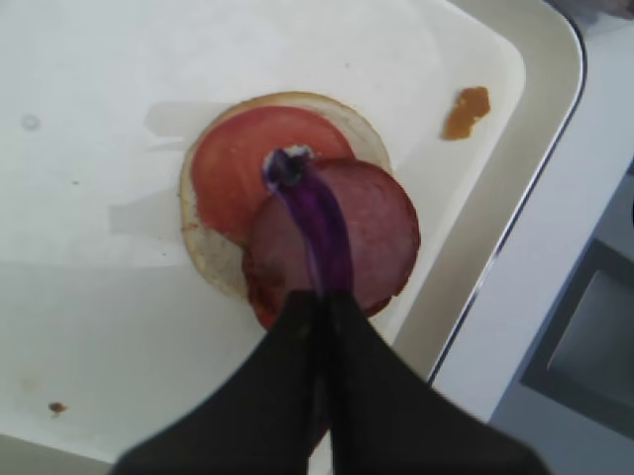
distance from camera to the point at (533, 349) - 455 millimetres
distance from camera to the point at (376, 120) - 203 millimetres
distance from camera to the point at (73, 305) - 190 millimetres
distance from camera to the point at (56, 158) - 180 millimetres
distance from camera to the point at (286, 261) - 172 millimetres
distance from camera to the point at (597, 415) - 408 millimetres
